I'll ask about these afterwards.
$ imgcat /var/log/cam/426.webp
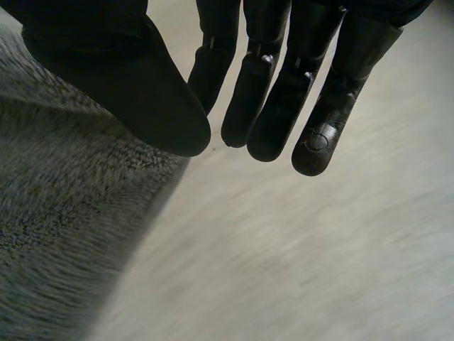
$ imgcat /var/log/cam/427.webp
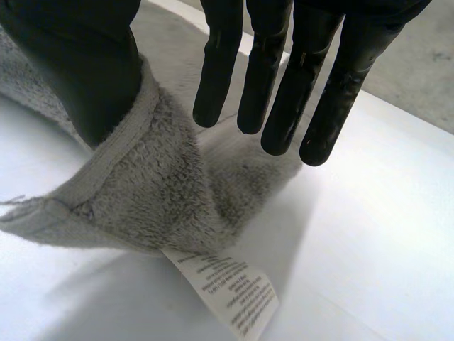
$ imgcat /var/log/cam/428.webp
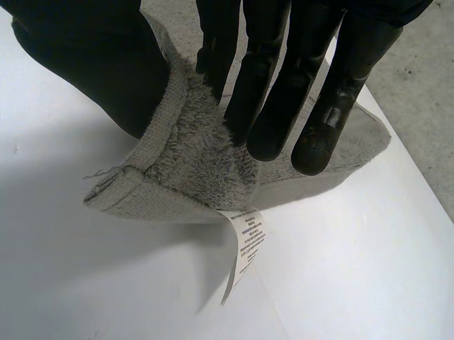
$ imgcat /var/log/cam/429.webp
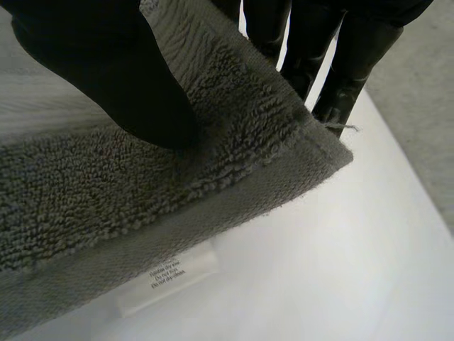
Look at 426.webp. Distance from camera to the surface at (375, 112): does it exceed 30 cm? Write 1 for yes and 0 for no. 1
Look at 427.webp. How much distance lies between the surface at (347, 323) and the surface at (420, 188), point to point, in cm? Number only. 23.5
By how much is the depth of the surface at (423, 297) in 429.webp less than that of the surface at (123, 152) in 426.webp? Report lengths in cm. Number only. 18.8
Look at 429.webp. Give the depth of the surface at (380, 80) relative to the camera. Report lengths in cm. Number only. 55.4
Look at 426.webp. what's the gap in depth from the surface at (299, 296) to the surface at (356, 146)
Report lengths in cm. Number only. 16.1
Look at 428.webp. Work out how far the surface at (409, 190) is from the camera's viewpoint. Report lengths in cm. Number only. 48.8
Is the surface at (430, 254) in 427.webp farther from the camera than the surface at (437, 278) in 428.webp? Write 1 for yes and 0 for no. 0
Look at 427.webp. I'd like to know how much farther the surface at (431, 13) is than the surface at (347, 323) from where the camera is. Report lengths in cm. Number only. 27.8
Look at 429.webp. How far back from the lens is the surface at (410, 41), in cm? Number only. 50.5
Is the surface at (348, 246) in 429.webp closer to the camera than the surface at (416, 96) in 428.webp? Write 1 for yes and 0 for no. 1
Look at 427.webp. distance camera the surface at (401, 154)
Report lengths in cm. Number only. 40.0
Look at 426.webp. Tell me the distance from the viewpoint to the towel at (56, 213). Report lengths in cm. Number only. 52.5
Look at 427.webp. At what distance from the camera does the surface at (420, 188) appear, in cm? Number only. 35.3
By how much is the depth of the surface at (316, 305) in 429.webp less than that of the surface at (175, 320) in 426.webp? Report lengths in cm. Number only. 19.2
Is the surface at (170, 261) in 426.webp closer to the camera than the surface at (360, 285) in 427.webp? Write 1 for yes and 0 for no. 0
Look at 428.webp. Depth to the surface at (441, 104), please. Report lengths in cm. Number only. 52.6
